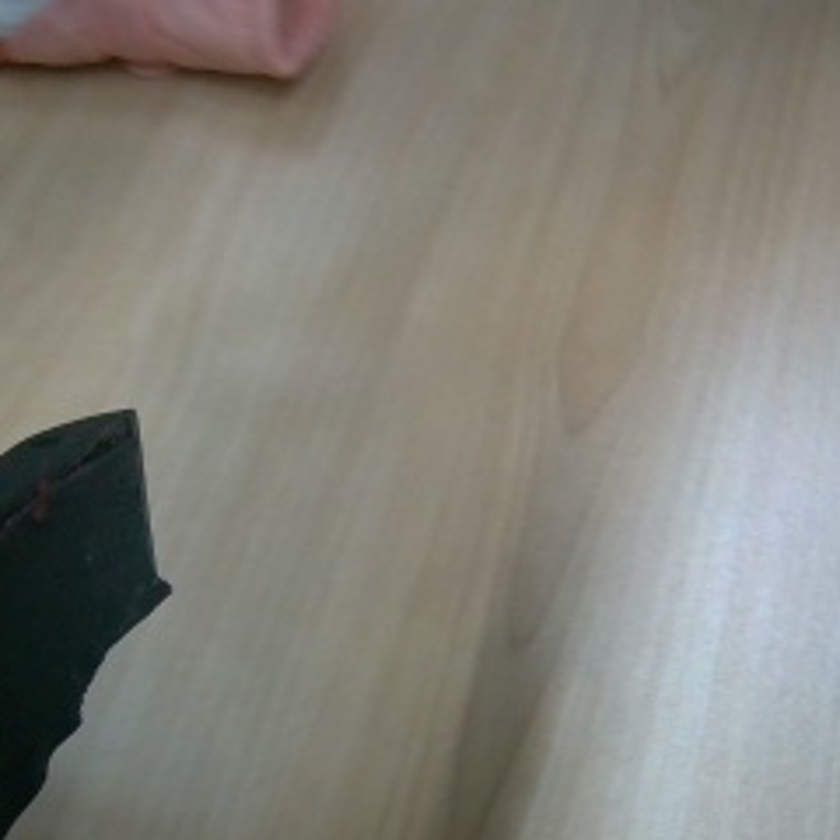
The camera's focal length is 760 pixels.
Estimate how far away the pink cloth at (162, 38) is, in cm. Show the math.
True span ≈ 10.0 cm
Edge pixels: (8, 38), (323, 38)
Apparent span = 323 − 8 = 315 px
Distance = focal length × true span / apparent span = 760 × 10.0 / 315 = 24.1 cm
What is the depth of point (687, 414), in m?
0.203
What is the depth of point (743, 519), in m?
0.192
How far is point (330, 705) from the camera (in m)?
0.177
